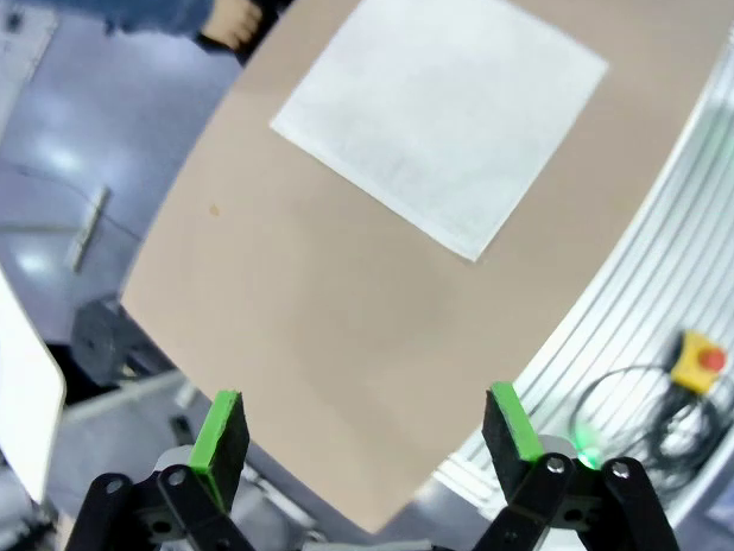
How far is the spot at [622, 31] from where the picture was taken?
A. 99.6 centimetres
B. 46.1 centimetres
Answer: B
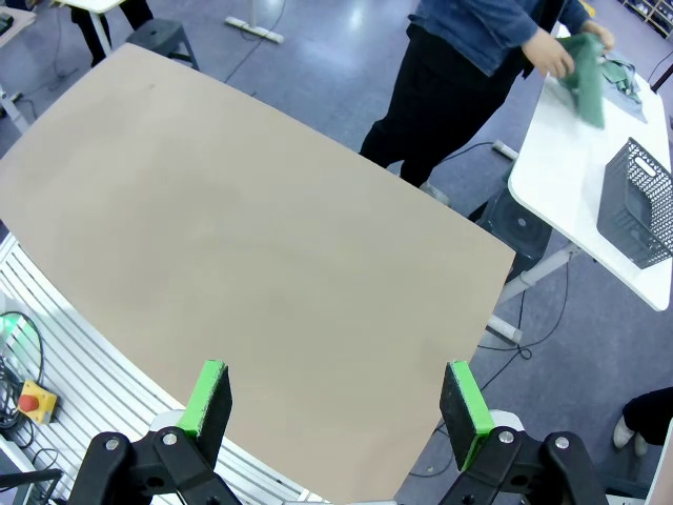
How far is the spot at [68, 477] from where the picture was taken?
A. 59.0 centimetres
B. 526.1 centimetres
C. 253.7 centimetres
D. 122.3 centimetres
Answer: A
